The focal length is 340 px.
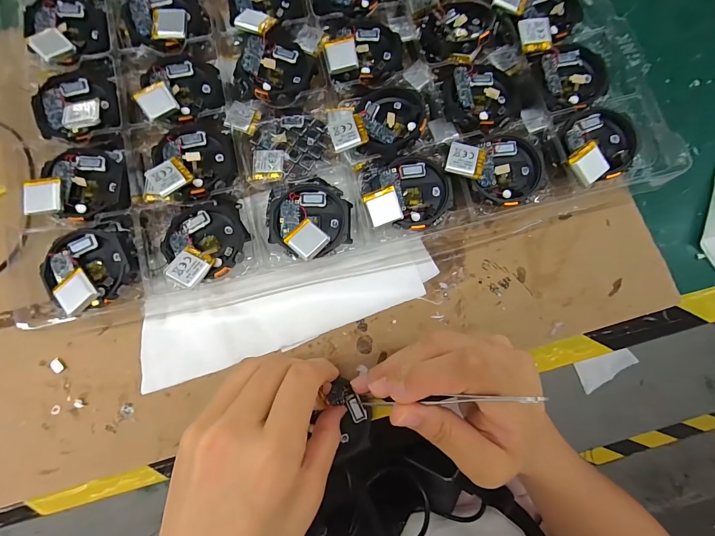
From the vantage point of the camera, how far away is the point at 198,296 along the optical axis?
9.45 inches

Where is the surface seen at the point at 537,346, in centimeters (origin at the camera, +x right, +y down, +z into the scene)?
(12.7, 5.5, 23.9)

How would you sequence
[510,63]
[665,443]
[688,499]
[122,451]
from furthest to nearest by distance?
1. [665,443]
2. [688,499]
3. [510,63]
4. [122,451]

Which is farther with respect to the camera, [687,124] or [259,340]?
[687,124]

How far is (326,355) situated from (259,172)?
0.137m

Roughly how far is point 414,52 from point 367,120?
82mm

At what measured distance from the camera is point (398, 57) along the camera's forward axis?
0.835ft

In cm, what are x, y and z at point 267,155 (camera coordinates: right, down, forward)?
(-6.4, -8.1, 24.1)

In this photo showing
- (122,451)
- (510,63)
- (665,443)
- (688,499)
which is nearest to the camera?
(122,451)

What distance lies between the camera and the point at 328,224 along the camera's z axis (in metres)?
0.227

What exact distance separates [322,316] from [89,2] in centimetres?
28.5

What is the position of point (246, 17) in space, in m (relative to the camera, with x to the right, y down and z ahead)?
(-0.078, -0.177, 0.238)

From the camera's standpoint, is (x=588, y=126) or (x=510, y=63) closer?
(x=588, y=126)

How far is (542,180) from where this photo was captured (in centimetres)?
22.4

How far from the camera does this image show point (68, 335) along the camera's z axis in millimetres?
234

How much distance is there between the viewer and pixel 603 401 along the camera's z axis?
3.213 ft

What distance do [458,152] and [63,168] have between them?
25.9cm

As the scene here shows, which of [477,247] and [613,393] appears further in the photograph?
[613,393]

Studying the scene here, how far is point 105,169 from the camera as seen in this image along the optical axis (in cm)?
23.0

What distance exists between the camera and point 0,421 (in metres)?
0.224

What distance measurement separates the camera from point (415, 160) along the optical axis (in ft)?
0.750

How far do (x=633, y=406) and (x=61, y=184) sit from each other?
4.376 feet

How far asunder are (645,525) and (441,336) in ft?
0.806
